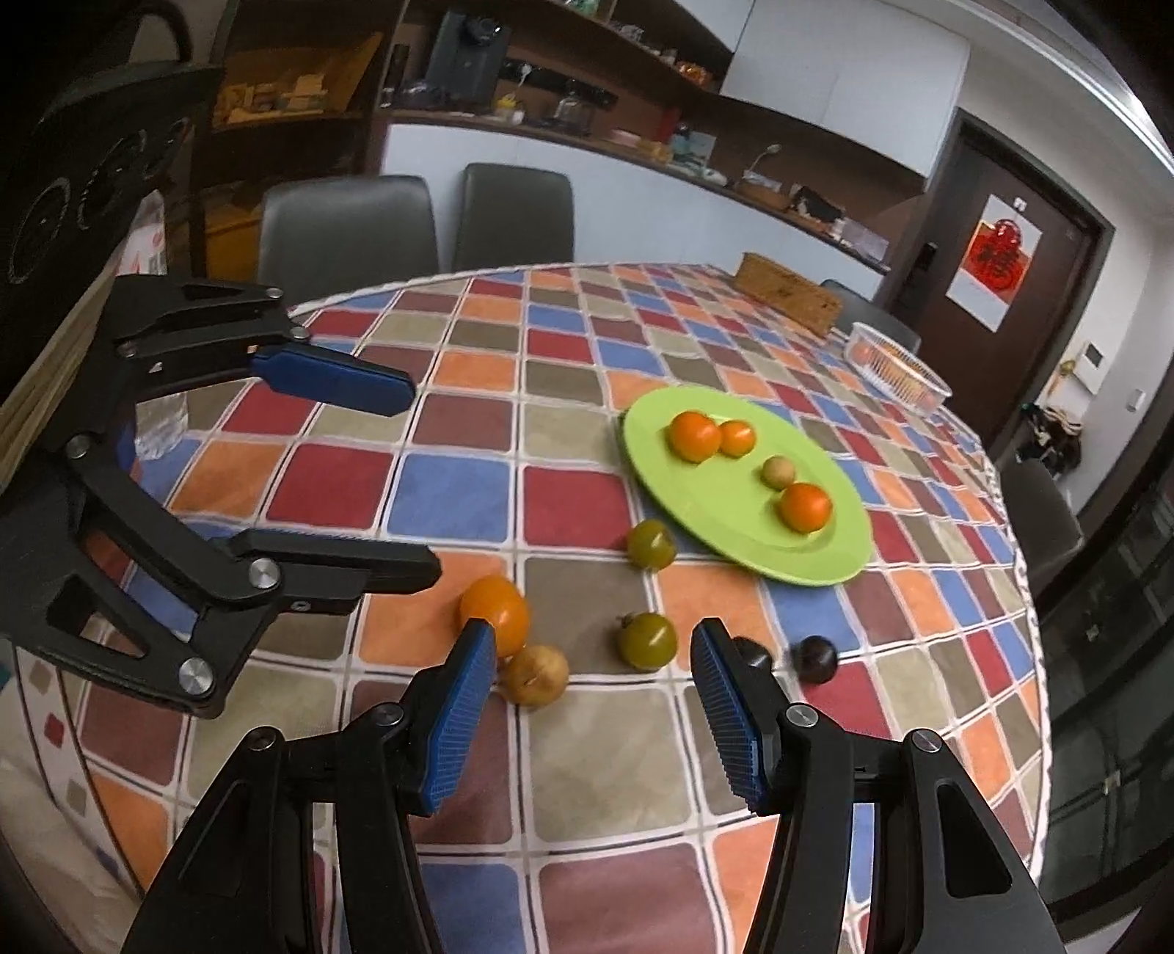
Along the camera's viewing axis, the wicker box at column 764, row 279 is 0.877 meters out.
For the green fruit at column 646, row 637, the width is 0.027 meters.
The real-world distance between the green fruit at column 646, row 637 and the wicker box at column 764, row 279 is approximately 0.955 meters.
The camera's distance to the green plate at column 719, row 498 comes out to 0.314 meters.
